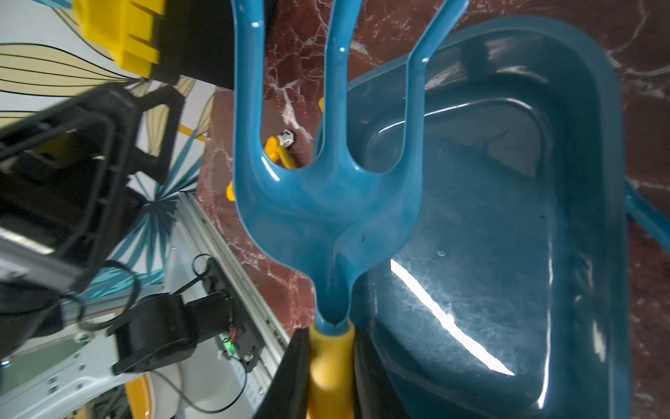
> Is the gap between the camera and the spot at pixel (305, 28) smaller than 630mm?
Yes.
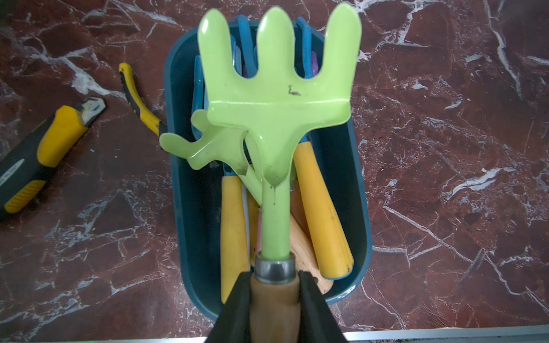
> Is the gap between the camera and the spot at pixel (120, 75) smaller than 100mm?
No.
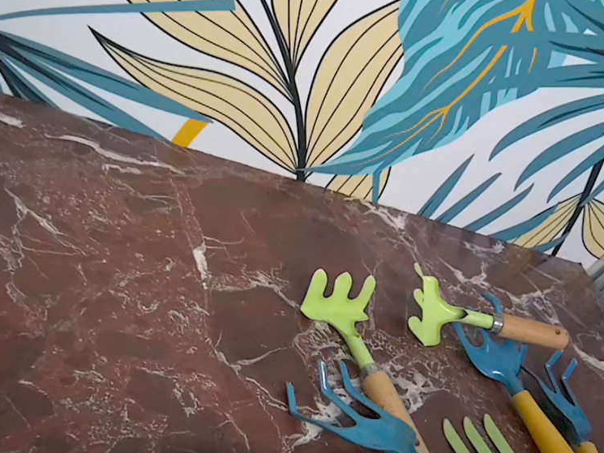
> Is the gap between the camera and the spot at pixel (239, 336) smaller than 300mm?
No.
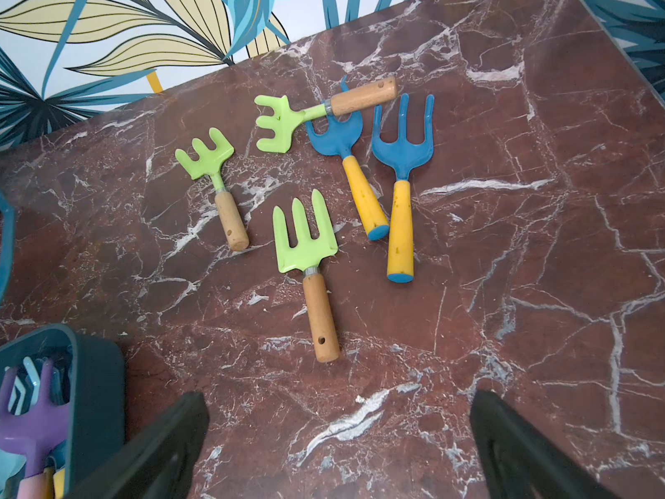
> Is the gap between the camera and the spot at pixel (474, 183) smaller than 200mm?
No.
